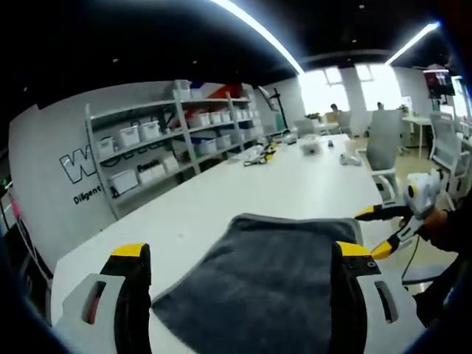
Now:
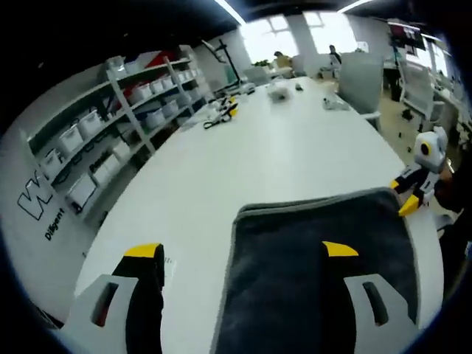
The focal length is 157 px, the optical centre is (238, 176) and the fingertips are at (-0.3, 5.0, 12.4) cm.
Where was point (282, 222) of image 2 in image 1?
[262, 227]
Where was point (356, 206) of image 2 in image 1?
[318, 228]
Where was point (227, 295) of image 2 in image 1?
[206, 257]
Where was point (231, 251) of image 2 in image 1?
[224, 233]
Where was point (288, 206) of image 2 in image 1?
[272, 218]
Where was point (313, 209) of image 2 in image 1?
[287, 223]
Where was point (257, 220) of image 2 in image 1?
[247, 221]
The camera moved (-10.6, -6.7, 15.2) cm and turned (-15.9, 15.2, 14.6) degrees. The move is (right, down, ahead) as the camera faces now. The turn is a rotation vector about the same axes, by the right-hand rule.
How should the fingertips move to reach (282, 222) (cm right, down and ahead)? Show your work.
Match in image 1: (262, 227)
Lens distortion: small
Without the rotation = (262, 227) rotated by (15.9, -15.2, -14.6) degrees = (226, 180)
Shift in x = 226 − 282 = -56 px
Pixels from centre = 226 − 238 = -12 px
Depth = (focal length × move right − pixels from centre × move ahead) ÷ shift = (157 × (-10.6) − (-12) × 15.2) ÷ (-56) = (-1664.2 − (-182.4)) ÷ (-56) = -1481.8 ÷ (-56) = 26.5 cm
Right of the camera ≈ 7.7 cm
Down from the camera ≈ 8.2 cm
Offset = (right, down, depth) − fingertips = (7.7, 8.2, 26.5) − (-0.3, 5.0, 12.4) = (8.0, 3.2, 14.1) cm
If I closed now, would that point be between the fingertips? no
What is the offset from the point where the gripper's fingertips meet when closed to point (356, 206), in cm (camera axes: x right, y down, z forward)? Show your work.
Match in image 1: (318, 228)
Lens distortion: too large to triangulate
Depth by eye ≈ 21.7 cm
Right of the camera ≈ 20.8 cm
Down from the camera ≈ 5.4 cm
Offset = (right, down, depth) − fingertips = (20.8, 5.4, 21.7) − (-0.3, 5.0, 12.4) = (21.1, 0.4, 9.3) cm
If I closed now, would that point be between the fingertips? no
